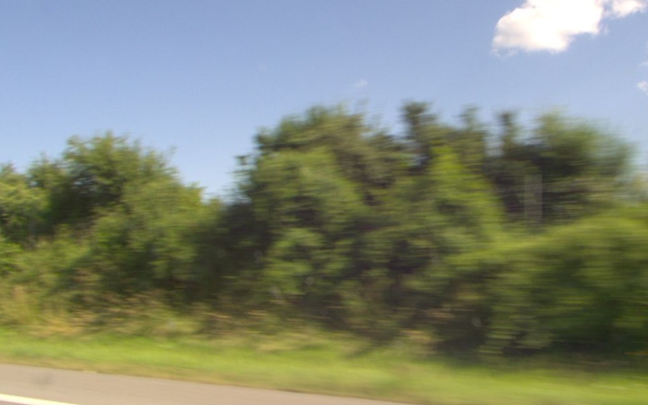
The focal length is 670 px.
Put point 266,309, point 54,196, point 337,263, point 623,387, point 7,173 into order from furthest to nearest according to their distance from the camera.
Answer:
point 7,173
point 54,196
point 266,309
point 337,263
point 623,387

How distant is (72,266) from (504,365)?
15043 mm

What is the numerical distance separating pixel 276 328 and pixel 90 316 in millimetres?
6480

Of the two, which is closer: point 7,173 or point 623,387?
point 623,387

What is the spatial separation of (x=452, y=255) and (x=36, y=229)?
2071cm

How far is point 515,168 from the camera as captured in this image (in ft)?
52.2

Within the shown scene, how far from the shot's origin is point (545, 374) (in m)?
10.1

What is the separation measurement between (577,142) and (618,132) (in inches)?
37.6

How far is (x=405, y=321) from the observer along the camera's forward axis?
1338 cm

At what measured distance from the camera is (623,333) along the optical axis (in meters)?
10.1

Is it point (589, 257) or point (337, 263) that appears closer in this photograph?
point (589, 257)

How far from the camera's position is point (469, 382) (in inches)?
402

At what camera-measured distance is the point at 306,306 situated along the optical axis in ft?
49.5

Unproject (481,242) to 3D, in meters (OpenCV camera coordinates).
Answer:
(3.09, 0.74, 12.89)

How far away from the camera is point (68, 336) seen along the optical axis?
60.1 ft

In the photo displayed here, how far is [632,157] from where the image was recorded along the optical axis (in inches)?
583

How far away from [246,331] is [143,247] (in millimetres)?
5699

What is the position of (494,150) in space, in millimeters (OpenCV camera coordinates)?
(4331, -1261, 16874)

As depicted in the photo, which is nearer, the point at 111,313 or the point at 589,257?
the point at 589,257

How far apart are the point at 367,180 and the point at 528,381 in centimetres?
913

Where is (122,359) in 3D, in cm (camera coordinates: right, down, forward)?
(-404, 305, 1355)

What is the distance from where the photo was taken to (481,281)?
1246 centimetres

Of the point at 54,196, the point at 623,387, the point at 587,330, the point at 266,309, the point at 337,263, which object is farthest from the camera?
the point at 54,196
